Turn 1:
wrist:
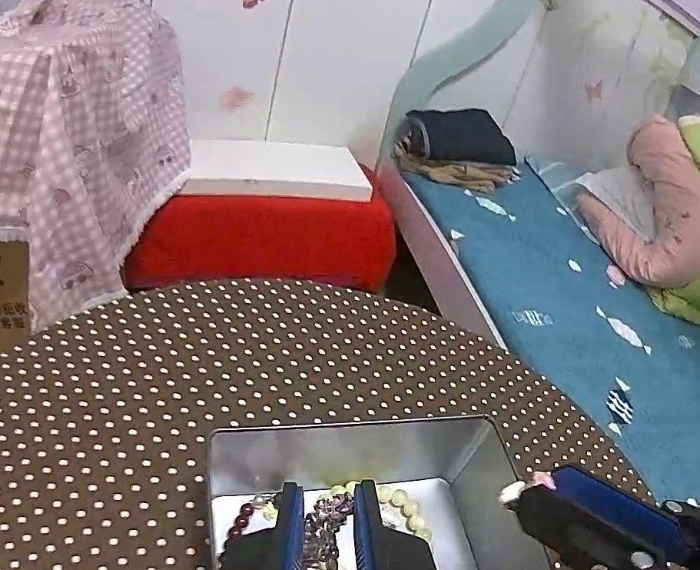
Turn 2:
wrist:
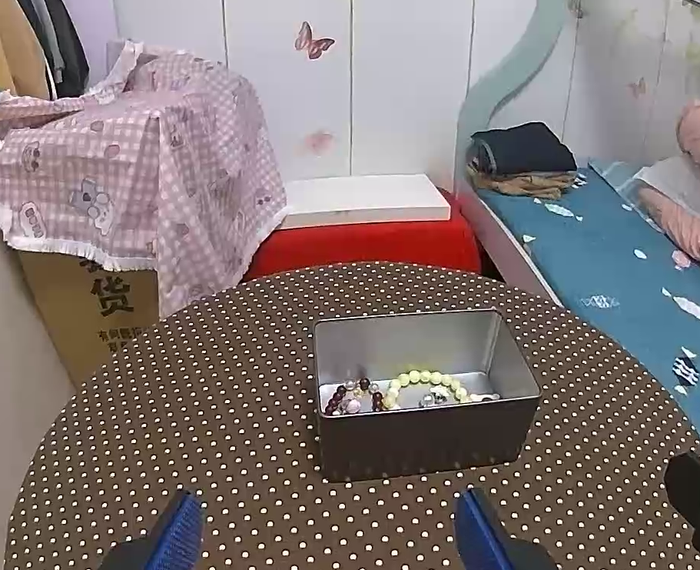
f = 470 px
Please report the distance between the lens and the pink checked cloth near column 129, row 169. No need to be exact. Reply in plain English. Around 820 millimetres.
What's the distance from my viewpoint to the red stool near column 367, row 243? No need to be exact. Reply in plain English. It's about 1436 millimetres away.
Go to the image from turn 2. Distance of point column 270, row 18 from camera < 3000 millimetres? yes
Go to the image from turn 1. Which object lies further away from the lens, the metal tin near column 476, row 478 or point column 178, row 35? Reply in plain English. Point column 178, row 35 is the farther one.
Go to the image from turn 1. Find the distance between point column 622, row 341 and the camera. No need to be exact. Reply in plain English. Point column 622, row 341 sits about 974 millimetres away.
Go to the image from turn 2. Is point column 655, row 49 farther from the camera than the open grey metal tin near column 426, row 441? yes
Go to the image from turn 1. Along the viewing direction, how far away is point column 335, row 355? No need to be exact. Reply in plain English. About 340 millimetres from the camera.
